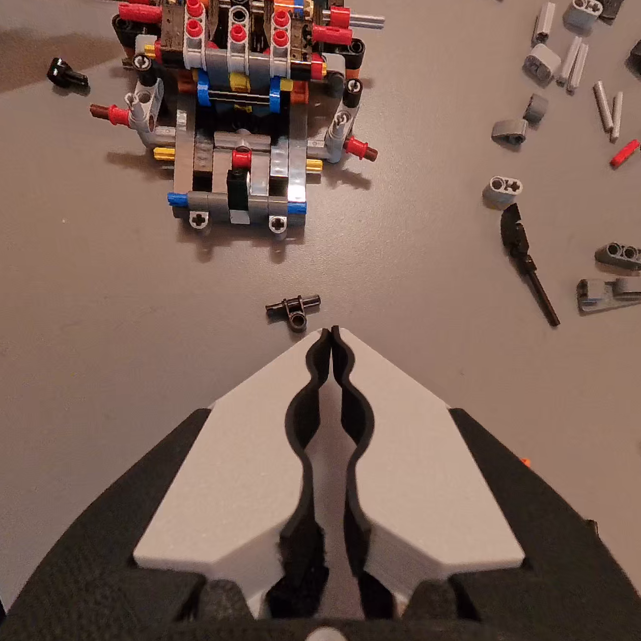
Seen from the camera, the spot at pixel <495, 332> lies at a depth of 18.7cm.
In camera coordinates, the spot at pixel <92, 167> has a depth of 19.5cm.
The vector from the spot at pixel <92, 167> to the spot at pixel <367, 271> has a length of 13.0cm.
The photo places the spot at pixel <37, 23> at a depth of 20.8cm.
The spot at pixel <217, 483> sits 7.3cm from the camera.
